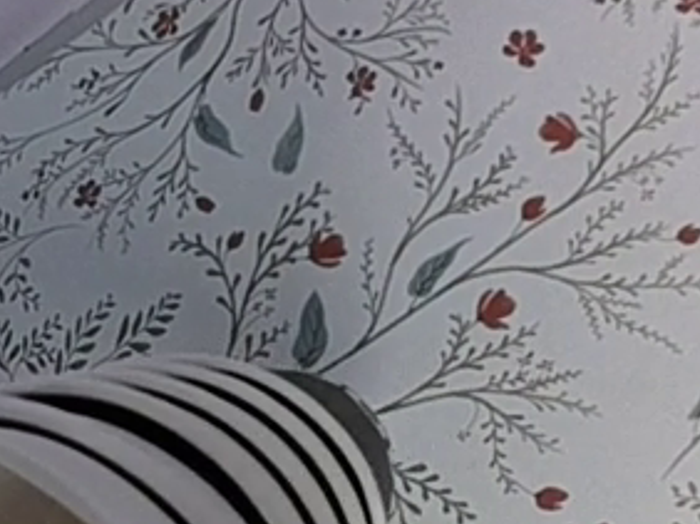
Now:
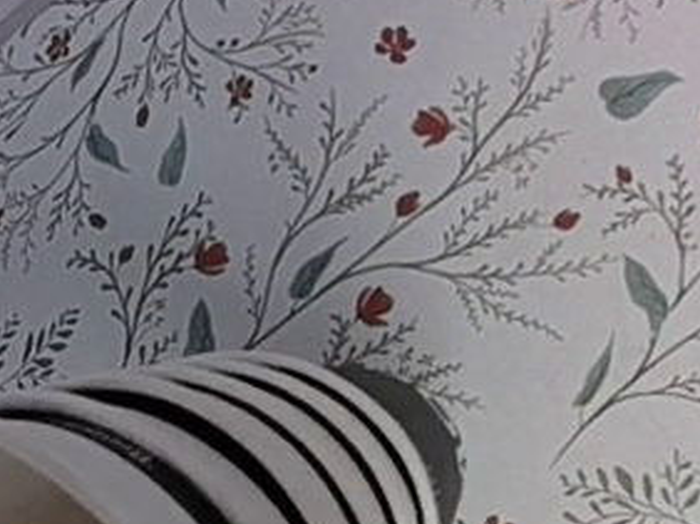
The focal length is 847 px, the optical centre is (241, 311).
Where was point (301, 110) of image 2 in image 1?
[426, 106]
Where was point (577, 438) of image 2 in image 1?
[690, 450]
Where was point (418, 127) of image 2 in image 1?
[545, 133]
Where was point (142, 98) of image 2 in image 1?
[257, 82]
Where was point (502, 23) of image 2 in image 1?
[631, 35]
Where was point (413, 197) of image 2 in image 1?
[538, 202]
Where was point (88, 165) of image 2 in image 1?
[196, 146]
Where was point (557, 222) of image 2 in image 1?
[680, 236]
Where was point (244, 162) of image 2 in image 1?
[364, 155]
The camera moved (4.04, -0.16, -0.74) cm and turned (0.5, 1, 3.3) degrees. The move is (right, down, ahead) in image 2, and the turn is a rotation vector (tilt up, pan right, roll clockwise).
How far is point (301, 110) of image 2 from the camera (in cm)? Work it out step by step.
In image 1: (426, 106)
Lens distortion: too large to triangulate
Depth ~ 34.4 cm
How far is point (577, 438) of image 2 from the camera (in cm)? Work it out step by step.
In image 1: (690, 450)
Lens distortion: too large to triangulate
Depth ~ 28.3 cm
